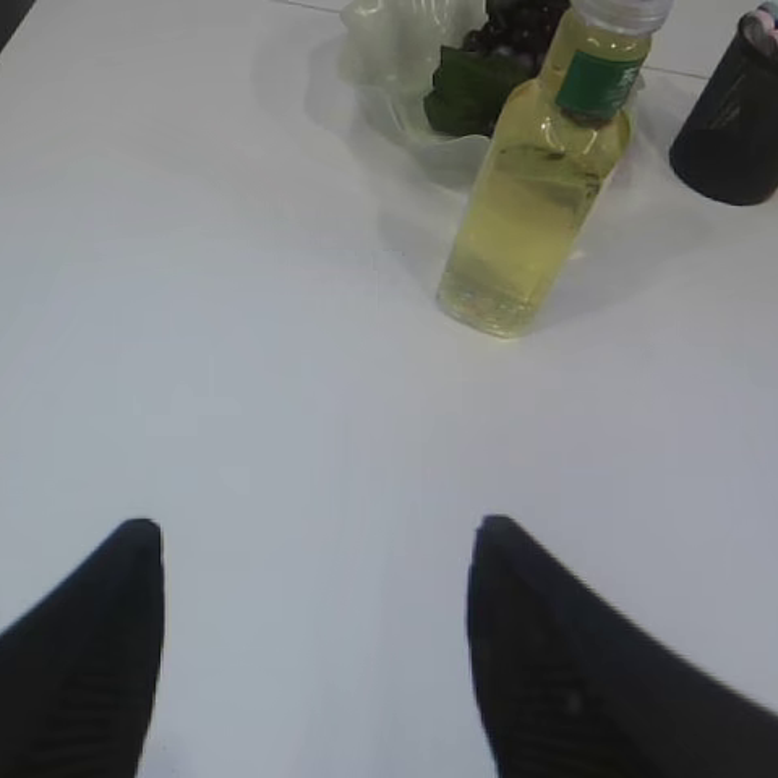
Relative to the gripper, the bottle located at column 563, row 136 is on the right.
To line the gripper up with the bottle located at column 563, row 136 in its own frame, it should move 117 mm to the right and 37 mm up.
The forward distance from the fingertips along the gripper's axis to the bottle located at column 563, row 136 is 284 mm.
